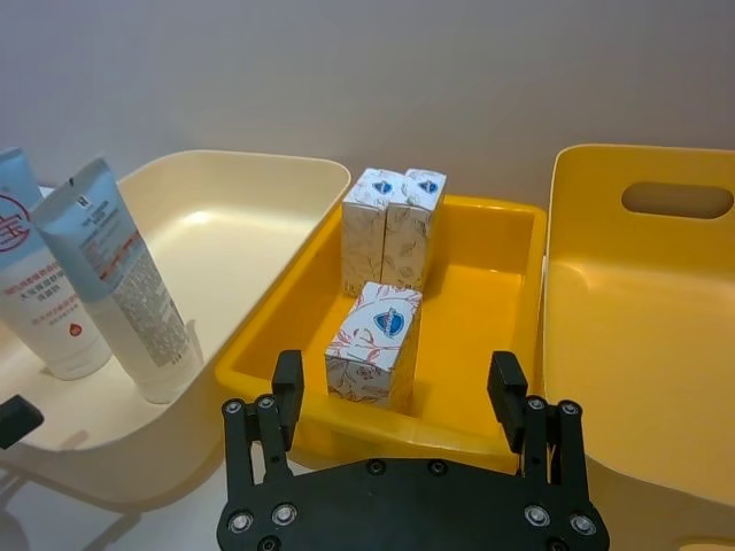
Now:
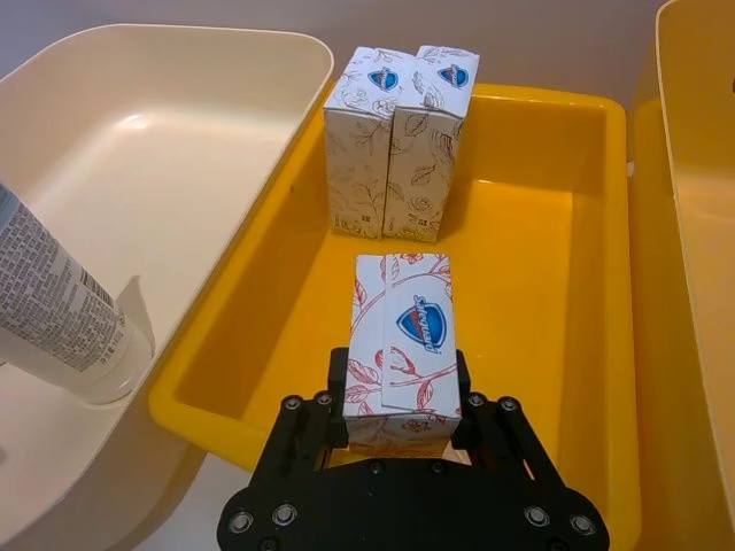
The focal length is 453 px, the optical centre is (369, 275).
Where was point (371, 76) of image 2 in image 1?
[374, 185]
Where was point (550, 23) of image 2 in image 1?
[497, 159]
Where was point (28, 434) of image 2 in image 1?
[103, 422]
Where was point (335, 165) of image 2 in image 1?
[347, 242]
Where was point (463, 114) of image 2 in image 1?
[432, 208]
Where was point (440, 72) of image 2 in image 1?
[419, 184]
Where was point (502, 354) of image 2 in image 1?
[462, 379]
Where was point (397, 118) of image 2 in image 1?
[390, 210]
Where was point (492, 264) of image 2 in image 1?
[459, 320]
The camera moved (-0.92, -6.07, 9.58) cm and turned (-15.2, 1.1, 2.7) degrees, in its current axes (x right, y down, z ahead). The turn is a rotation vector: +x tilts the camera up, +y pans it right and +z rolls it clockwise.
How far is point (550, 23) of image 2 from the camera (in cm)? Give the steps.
Same point in image 1: (497, 159)
Lens distortion: small
Corrected for the turn = (497, 159) rotated by (15.2, -1.1, -2.7) degrees = (493, 12)
Shift in x = 493 - 550 = -57 px
Pixels from centre = 493 - 369 = 124 px
Depth = (focal length * move right - pixels from centre * move ahead) / shift = (453 * (-0.92) - 124 * 9.58) / (-57) = (-416.76 - 1187.92) / (-57) = -1604.68 / (-57) = 28.2 cm
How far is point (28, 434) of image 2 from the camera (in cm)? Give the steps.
Same point in image 1: (103, 422)
Lens distortion: small
Corrected for the turn = (103, 422) rotated by (15.2, -1.1, -2.7) degrees = (109, 310)
Shift in y = 310 - 434 = -124 px
Pixels from centre = 310 - 275 = 35 px
Depth = (focal length * move down - pixels from centre * move ahead) / shift = (453 * (-6.07) - 35 * 9.58) / (-124) = (-2749.71 - 335.3) / (-124) = -3085.01 / (-124) = 24.9 cm
